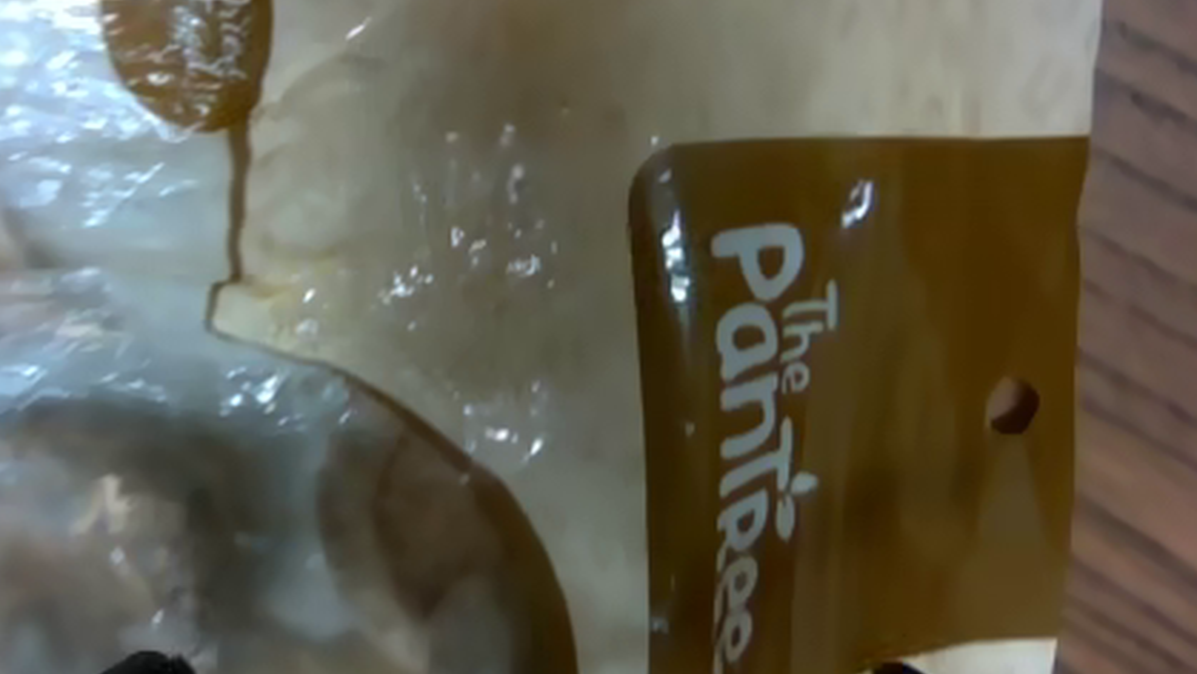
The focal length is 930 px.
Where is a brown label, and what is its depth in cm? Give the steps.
Position in the image: (858, 261)
Endpoints: (858, 141), (858, 672)
Size in the image = 672 - 141 = 531 px
True size ≈ 6.7 cm
Distance from the camera = focal length × true size / size in the image = 930 × 6.7 / 531 = 11.7 cm
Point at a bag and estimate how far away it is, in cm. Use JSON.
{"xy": [578, 144], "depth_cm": 10.5}
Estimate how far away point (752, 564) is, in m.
0.11
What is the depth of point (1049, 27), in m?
0.11
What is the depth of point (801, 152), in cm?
10.6
